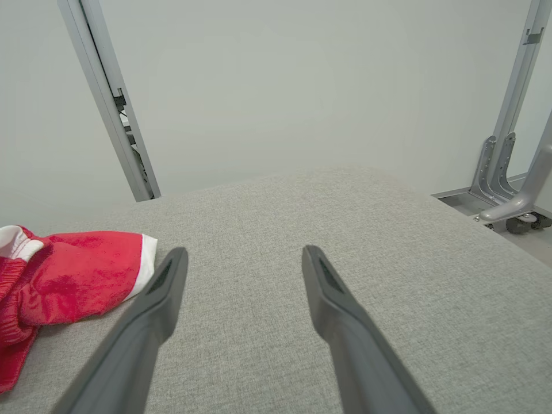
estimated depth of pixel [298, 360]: 7.1 inches.
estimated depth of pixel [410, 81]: 29.3 inches.
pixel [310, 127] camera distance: 28.7 inches.
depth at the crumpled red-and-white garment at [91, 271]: 8.4 inches.
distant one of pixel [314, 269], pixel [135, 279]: Pixel [135, 279].
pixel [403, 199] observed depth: 13.8 inches.
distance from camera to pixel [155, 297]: 3.0 inches.
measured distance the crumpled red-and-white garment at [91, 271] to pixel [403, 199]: 13.0 inches.
